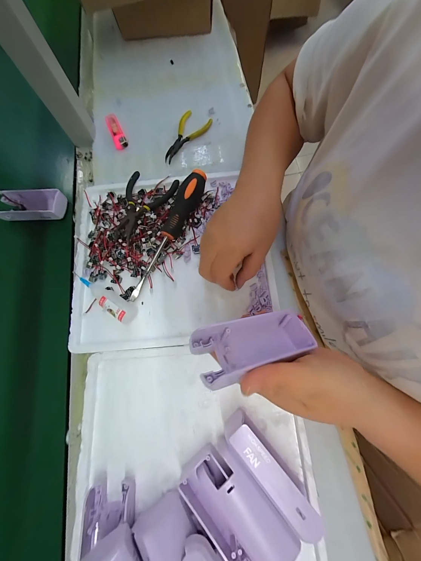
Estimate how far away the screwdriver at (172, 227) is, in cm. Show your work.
Edges: (200, 169), (133, 301)
Physical span parallel to the image plane ≈ 20.3 cm
Apparent span = sqrt((200 - 133)^2 + (301 - 169)^2) = 148 px
Focal length ≈ 210 px
Depth = focal length * physical span / apparent span = 210 * 20.3 / 148 = 28.8 cm
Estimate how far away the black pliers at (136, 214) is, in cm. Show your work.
Edges: (179, 181), (125, 237)
Physical span parallel to the image plane ≈ 11.4 cm
Apparent span = sqrt((179 - 125)^2 + (237 - 181)^2) = 78 px
Depth = focal length * physical span / apparent span = 210 * 11.4 / 78 = 30.7 cm
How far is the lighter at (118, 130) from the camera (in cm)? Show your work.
Edges: (109, 114), (123, 149)
Physical span parallel to the image plane ≈ 6.9 cm
Apparent span = sqrt((123 - 109)^2 + (149 - 114)^2) = 38 px
Depth = focal length * physical span / apparent span = 210 * 6.9 / 38 = 38.1 cm
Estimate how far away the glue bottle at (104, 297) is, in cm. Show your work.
Edges: (79, 277), (136, 314)
Physical span parallel to the image plane ≈ 9.0 cm
Apparent span = sqrt((136 - 79)^2 + (314 - 277)^2) = 68 px
Depth = focal length * physical span / apparent span = 210 * 9.0 / 68 = 27.8 cm
